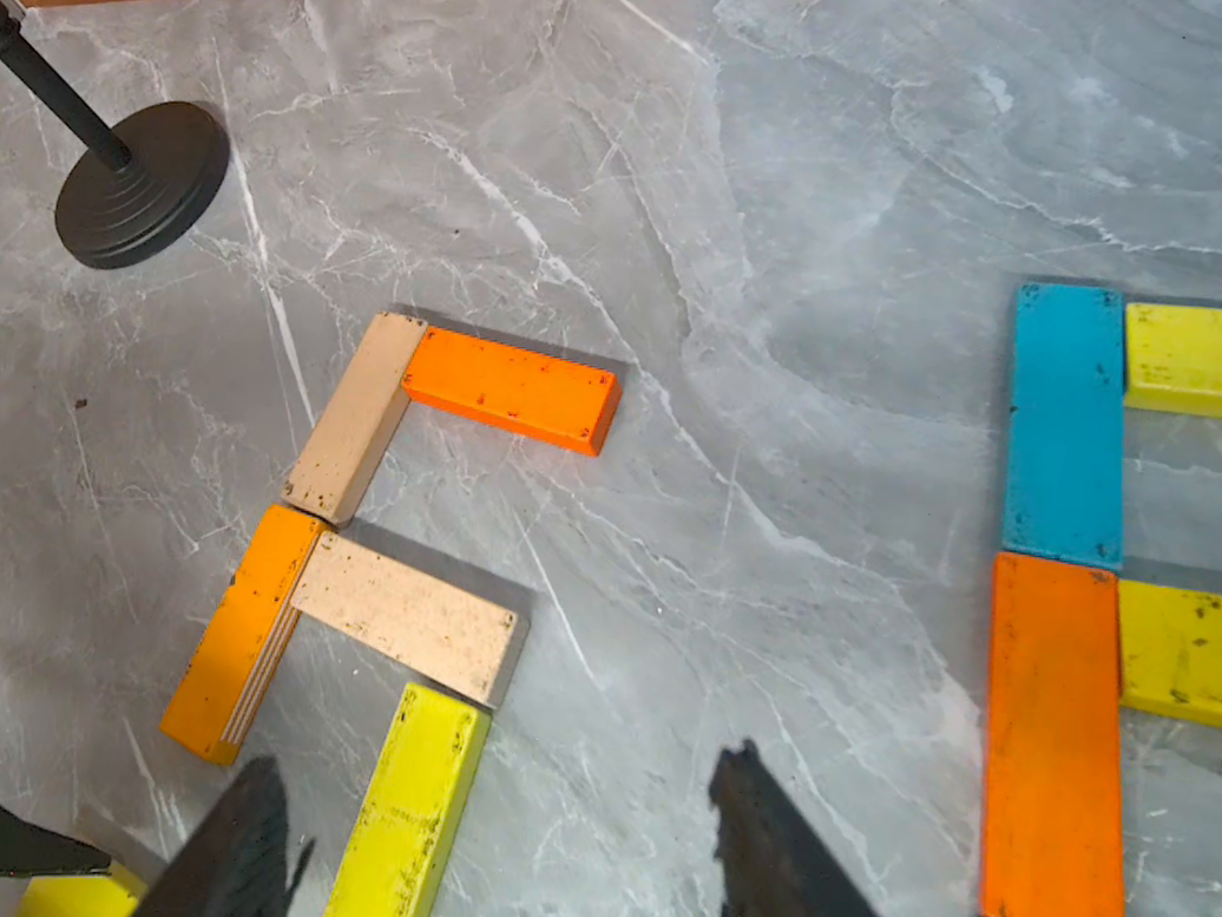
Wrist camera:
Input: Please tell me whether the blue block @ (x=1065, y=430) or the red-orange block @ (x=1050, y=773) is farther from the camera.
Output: blue block
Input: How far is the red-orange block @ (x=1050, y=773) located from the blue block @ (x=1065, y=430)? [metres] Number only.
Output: 0.094
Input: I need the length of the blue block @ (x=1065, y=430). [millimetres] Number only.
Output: 88
